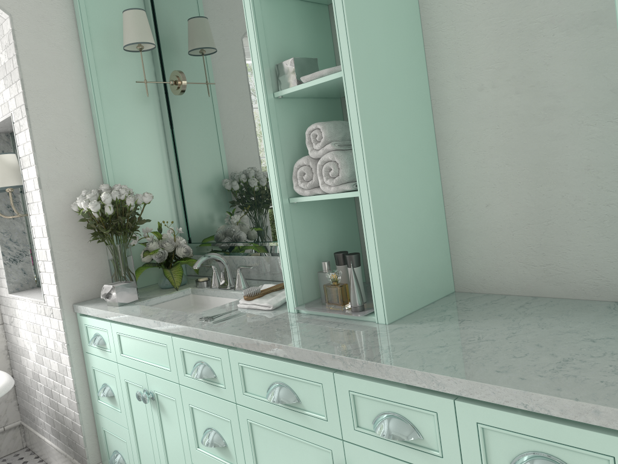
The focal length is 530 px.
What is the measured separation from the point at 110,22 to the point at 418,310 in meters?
2.52

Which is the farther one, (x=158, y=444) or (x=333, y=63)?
(x=158, y=444)

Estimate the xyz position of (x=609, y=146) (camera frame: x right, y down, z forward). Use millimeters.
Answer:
(921, -193, 1640)

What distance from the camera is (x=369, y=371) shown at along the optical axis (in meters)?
1.49

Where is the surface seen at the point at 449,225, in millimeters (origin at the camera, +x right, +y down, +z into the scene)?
(546, 60, 2071)

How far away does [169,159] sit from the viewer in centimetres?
342

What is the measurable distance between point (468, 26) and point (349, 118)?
1.87ft

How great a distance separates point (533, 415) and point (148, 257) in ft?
7.79

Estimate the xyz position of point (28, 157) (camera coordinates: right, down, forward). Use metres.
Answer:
(-1.56, -0.29, 2.97)

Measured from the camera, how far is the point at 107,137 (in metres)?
3.15

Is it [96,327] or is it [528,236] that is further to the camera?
[96,327]

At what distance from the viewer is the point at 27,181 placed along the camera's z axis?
120 inches

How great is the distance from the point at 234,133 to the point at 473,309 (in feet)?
5.41

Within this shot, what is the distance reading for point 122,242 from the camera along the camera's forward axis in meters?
3.05

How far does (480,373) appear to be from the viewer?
51.0 inches

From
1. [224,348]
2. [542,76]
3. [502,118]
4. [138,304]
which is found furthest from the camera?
[138,304]

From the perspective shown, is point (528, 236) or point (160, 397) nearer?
point (528, 236)

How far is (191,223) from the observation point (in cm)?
337

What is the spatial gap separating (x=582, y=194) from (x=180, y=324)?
1577 millimetres

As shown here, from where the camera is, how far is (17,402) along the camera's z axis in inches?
153

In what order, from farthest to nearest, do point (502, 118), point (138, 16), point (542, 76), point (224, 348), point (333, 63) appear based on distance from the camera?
point (138, 16)
point (333, 63)
point (224, 348)
point (502, 118)
point (542, 76)

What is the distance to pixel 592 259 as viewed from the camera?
5.65 ft

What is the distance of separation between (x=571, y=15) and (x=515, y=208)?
643 millimetres
